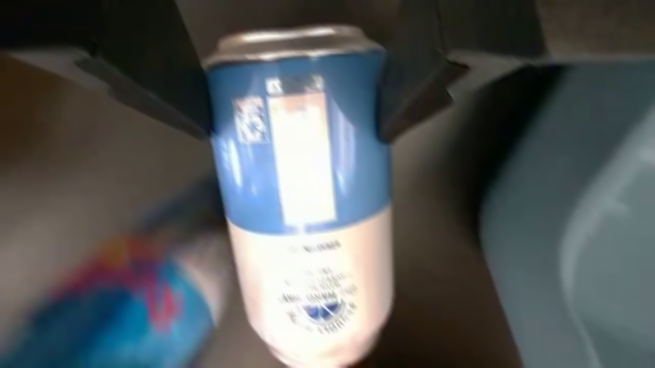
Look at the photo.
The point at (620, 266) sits 146 millimeters from the camera.
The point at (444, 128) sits 139 millimeters from the camera.
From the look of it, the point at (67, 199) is 168 millimeters from the camera.
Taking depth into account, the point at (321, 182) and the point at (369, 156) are 17 millimeters apart.
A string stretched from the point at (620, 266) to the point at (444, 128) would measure 101 millimeters.
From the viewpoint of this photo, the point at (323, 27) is 92 millimeters away.
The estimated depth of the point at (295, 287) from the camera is 108 millimeters.
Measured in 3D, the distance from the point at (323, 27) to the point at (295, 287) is 80 millimeters.
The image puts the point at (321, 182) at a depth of 98 millimeters.
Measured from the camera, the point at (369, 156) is 103 millimeters away.
